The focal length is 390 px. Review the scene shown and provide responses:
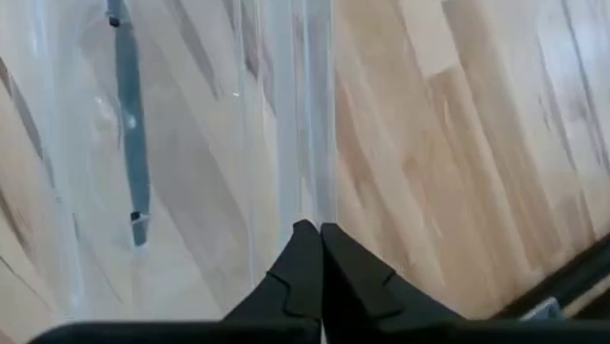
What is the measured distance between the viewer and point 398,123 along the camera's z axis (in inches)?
12.34

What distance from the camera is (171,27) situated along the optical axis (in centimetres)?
25.0

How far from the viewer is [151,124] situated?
0.250 meters

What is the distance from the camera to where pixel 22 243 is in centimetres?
22.8

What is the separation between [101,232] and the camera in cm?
24.3

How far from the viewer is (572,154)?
38.3 cm

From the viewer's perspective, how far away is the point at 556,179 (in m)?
0.378

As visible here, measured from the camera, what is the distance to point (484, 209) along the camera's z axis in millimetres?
351

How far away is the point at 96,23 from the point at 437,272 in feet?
1.042

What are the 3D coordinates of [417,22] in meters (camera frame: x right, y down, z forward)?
(0.088, -0.117, 0.313)

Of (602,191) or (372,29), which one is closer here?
(372,29)

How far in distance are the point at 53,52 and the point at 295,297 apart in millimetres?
240

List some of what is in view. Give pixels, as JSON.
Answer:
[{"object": "clear plastic lid", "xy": [177, 119]}]

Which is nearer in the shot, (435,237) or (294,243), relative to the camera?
(294,243)

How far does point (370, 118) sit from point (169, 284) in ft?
0.624

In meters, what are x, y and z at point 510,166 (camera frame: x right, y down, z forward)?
(0.183, -0.005, 0.357)

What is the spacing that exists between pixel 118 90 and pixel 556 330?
0.257 m
